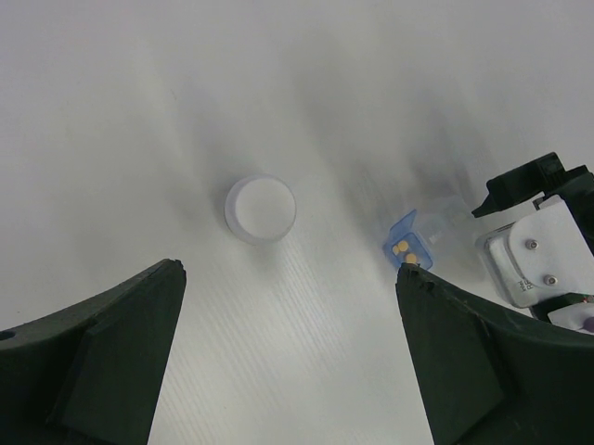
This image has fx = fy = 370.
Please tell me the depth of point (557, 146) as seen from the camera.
roughly 38 centimetres

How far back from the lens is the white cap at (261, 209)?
roughly 23 centimetres

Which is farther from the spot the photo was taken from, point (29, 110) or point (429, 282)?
point (29, 110)

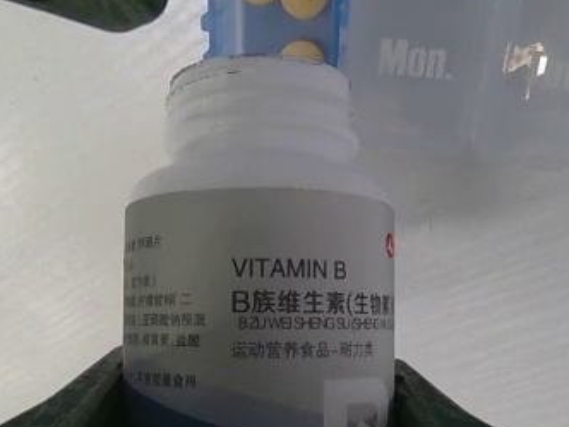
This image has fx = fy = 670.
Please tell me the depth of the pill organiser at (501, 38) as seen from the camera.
roughly 13 centimetres

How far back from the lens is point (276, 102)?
roughly 11 centimetres

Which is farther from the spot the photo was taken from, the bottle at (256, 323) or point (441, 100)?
point (441, 100)

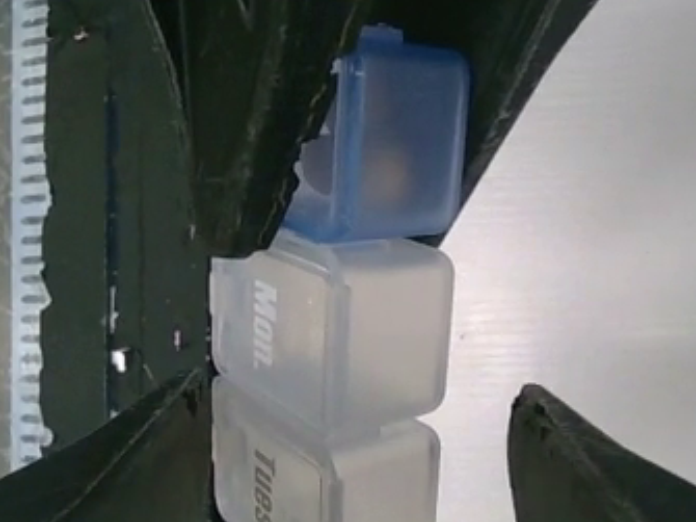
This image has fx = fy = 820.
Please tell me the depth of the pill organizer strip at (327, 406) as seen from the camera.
roughly 11 centimetres

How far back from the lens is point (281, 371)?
roughly 12 centimetres

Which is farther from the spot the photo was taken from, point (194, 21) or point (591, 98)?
point (591, 98)

